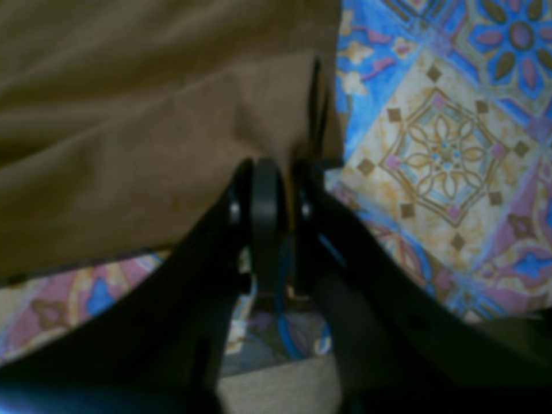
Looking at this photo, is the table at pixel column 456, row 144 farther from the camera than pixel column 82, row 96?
Yes.

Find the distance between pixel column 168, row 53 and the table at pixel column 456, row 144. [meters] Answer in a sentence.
The segment joining pixel column 168, row 53 and the table at pixel column 456, row 144 has a length of 0.159 meters.

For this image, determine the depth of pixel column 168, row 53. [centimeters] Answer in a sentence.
Pixel column 168, row 53 lies at roughly 14.8 centimeters from the camera.

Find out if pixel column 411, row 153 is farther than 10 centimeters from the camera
Yes.

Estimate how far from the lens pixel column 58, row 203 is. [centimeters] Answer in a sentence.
In this image, the depth of pixel column 58, row 203 is roughly 13.7 centimeters.

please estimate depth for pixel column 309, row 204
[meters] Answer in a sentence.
Pixel column 309, row 204 lies at roughly 0.088 meters from the camera.

